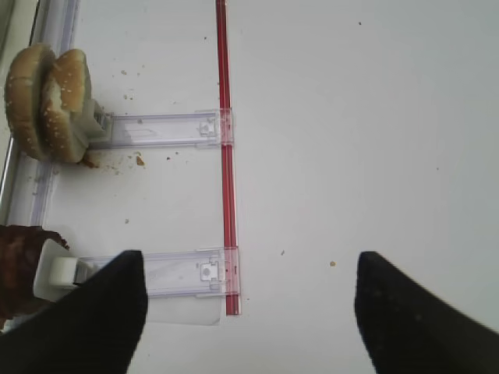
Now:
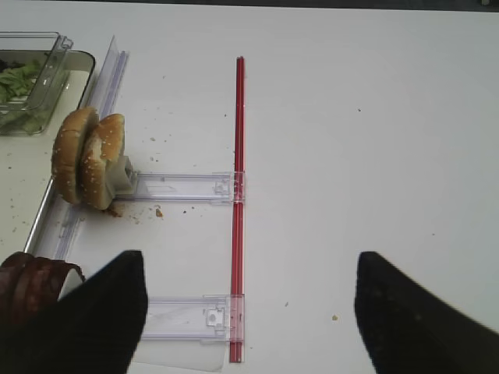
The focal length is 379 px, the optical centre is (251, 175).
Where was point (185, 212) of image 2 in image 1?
[168, 158]
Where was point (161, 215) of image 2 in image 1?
[142, 163]
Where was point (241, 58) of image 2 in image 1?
out of view
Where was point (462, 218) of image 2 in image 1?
[469, 149]
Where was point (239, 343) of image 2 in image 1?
[236, 295]
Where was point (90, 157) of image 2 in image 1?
[50, 108]
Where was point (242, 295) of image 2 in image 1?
[236, 247]
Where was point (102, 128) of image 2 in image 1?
[59, 71]
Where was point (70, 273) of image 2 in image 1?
[47, 244]
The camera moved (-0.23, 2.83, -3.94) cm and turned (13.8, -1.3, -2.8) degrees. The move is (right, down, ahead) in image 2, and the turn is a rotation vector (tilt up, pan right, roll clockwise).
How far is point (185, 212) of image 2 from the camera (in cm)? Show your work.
Same point in image 1: (168, 158)
Lens distortion: small
Without the rotation = (168, 158) rotated by (-13.8, 1.3, 2.8) degrees = (174, 246)
Parallax in y = 246 - 212 = 34 px
Pixels from centre = 246 - 175 = 71 px
Depth = (focal length × move down - pixels from centre × move ahead) / parallax = (379 × 2.83 - 71 × (-3.94)) / 34 = (1072.57 - (-279.74)) / 34 = 1352.31 / 34 = 39.8 cm
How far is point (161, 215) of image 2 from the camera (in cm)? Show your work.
Same point in image 1: (142, 163)
Lens distortion: small
Without the rotation = (142, 163) rotated by (-13.8, 1.3, 2.8) degrees = (148, 250)
Parallax in y = 250 - 215 = 35 px
Pixels from centre = 250 - 175 = 75 px
Depth = (focal length × move down - pixels from centre × move ahead) / parallax = (379 × 2.83 - 75 × (-3.94)) / 35 = (1072.57 - (-295.5)) / 35 = 1368.07 / 35 = 39.1 cm
